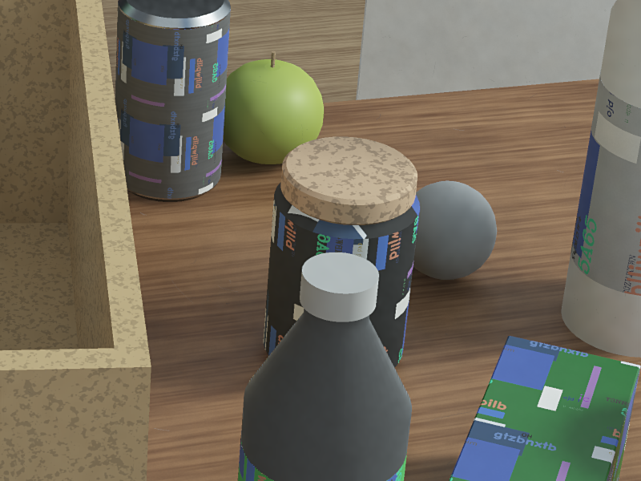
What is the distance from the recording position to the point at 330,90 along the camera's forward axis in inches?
134.75

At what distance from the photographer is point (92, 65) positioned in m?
0.996

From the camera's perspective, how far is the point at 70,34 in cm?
112.6

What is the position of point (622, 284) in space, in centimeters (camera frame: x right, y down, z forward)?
(16.4, 2.4, 109.8)

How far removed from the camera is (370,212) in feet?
3.332

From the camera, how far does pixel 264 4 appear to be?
12.140 feet

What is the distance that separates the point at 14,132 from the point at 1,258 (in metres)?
0.072

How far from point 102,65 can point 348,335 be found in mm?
271

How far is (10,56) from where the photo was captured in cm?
112.8

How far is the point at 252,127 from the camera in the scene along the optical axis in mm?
1236

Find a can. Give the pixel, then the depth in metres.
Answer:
[171,94], 1.182 metres

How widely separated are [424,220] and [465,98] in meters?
0.251

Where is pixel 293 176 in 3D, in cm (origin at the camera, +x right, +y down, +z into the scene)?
(-1.4, -3.2, 102.7)

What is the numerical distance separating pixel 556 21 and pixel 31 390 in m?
1.643

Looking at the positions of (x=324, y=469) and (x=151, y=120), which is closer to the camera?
(x=324, y=469)

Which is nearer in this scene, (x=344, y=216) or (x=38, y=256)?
(x=344, y=216)

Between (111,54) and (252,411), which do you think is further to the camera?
(111,54)

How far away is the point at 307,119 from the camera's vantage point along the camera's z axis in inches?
48.97

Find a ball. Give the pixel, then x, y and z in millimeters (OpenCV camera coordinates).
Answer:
(453, 230), at (74, -6, 1137)
